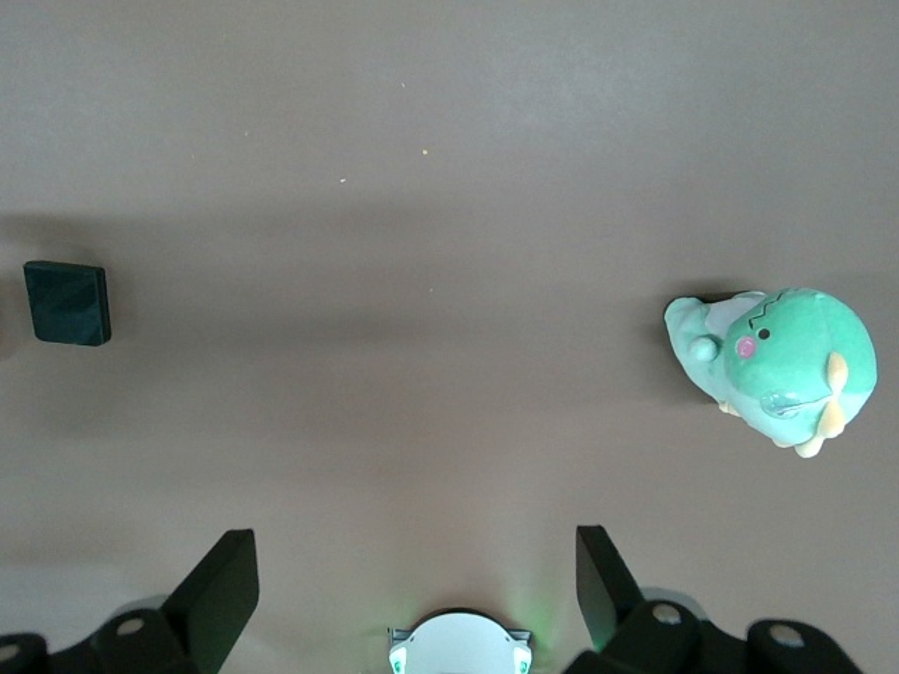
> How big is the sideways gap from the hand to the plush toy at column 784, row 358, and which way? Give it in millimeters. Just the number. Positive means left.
-260
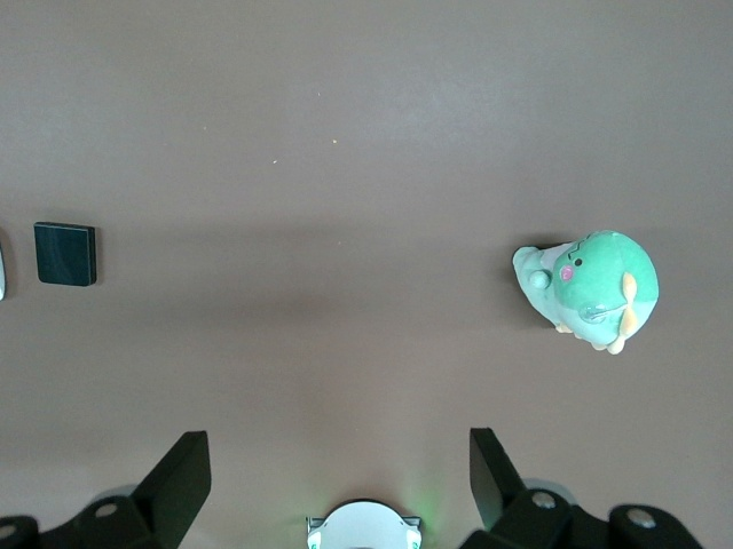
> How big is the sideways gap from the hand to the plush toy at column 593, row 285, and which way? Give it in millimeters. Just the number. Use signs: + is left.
-246
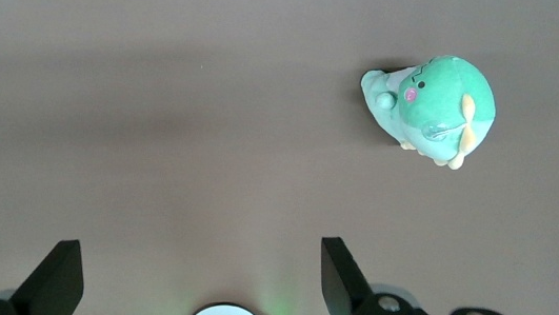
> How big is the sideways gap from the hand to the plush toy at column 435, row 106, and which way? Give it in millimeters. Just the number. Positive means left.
-246
